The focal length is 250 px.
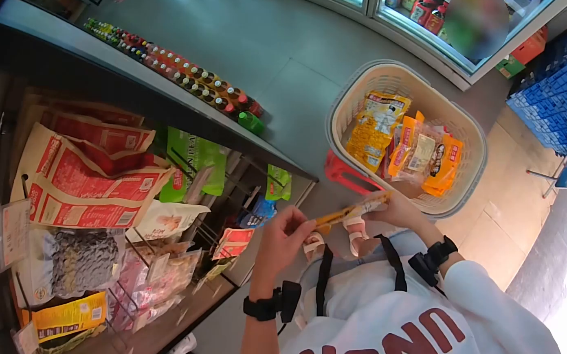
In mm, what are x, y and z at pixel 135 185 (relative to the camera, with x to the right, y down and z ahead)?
(-183, 4, 269)

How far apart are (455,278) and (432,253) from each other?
7.7 cm

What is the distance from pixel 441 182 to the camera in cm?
62.4

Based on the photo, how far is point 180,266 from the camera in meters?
0.576

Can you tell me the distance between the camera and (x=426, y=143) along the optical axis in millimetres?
578

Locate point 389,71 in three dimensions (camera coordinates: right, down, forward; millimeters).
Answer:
(272, -298, 598)

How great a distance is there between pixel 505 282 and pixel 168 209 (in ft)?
6.909

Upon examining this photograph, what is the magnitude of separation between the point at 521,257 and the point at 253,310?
200.1 cm

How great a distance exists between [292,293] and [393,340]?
218 mm

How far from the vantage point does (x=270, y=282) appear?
1.144 ft

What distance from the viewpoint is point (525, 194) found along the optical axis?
1.147m

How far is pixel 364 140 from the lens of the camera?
0.671 metres

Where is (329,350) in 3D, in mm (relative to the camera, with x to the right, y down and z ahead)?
(39, 167, 197)

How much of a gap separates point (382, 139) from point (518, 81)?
140.7cm

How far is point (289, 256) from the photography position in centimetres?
34.8

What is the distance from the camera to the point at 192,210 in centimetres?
55.7

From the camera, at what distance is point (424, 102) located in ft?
2.035
